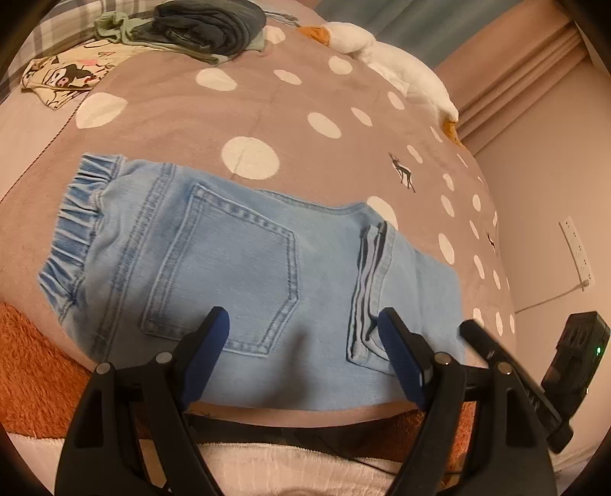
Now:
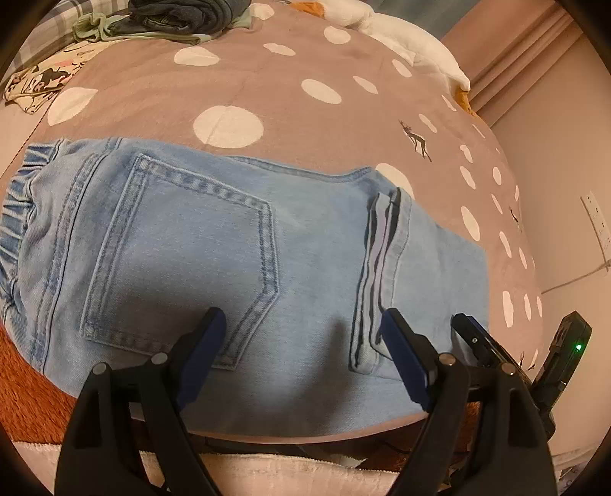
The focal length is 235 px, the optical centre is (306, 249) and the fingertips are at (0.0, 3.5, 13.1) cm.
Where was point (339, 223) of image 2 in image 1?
[339, 248]
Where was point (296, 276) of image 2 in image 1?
[311, 287]
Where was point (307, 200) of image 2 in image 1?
[317, 230]
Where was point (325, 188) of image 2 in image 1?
[329, 219]
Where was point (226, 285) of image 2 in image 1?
[262, 293]
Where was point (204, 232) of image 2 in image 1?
[248, 252]
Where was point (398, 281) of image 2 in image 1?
[383, 294]
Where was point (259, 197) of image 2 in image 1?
[286, 227]
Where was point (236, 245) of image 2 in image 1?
[270, 262]
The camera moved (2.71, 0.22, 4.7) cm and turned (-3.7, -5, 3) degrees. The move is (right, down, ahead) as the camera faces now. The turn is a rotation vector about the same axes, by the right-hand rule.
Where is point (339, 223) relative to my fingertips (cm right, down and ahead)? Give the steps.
Same point in image 1: (339, 248)
Lens distortion: small
Without the rotation = (339, 248) rotated by (3.7, 5, -3) degrees = (360, 230)
Parallax in x = 360 - 339 = 21 px
Pixels from centre = 360 - 306 = 54 px
Depth = (focal length * move right - pixels from centre * move ahead) / parallax = (235 * 2.71 - 54 * 4.7) / 21 = (636.85 - 253.8) / 21 = 383.05 / 21 = 18.2 cm
Right of the camera = (x - centre x) * depth / focal length = (339 - 306) * 18.2 / 235 = 2.6 cm
Down from the camera = (y - centre y) * depth / focal length = (223 - 249) * 18.2 / 235 = -2.0 cm
Offset = (right, down, depth) - fingertips = (2.6, -2.0, 18.2) - (0.0, 3.5, 13.1) = (2.6, -5.5, 5.1) cm
Between the fingers? no
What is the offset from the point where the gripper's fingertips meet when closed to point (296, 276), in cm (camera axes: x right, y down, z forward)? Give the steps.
Same point in image 1: (311, 287)
Lens distortion: small
Without the rotation = (311, 287) rotated by (3.7, 5, -3) degrees = (333, 271)
Parallax in x = 333 - 296 = 37 px
Pixels from centre = 333 - 306 = 27 px
Depth = (focal length * move right - pixels from centre * move ahead) / parallax = (235 * 2.71 - 27 * 4.7) / 37 = (636.85 - 126.9) / 37 = 509.95 / 37 = 13.8 cm
Right of the camera = (x - centre x) * depth / focal length = (296 - 306) * 13.8 / 235 = -0.6 cm
Down from the camera = (y - centre y) * depth / focal length = (276 - 249) * 13.8 / 235 = 1.6 cm
Offset = (right, down, depth) - fingertips = (-0.6, 1.6, 13.8) - (0.0, 3.5, 13.1) = (-0.6, -1.9, 0.7) cm
Between the fingers? maybe
